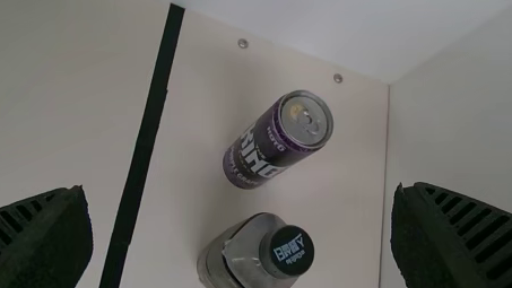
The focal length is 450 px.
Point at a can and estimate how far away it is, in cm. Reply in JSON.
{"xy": [293, 129], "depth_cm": 38.1}
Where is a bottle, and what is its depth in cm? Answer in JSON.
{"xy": [253, 262], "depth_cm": 35.0}
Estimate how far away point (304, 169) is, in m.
0.550
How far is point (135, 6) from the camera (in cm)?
51.7
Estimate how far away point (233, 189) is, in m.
0.505
